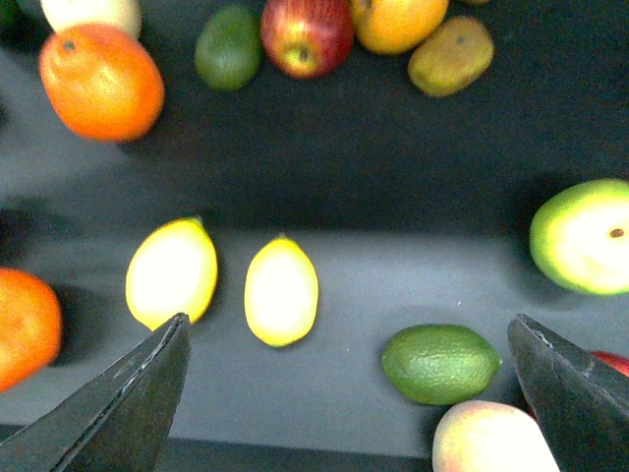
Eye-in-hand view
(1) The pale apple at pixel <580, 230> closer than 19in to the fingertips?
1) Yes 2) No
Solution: 1
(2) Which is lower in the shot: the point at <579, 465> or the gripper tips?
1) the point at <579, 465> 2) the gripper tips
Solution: 1
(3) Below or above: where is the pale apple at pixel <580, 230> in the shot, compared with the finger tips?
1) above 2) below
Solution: 1
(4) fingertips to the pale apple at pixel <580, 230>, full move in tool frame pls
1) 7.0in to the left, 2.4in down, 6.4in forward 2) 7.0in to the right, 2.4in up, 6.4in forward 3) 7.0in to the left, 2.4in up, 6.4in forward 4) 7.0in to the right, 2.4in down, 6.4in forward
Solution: 4
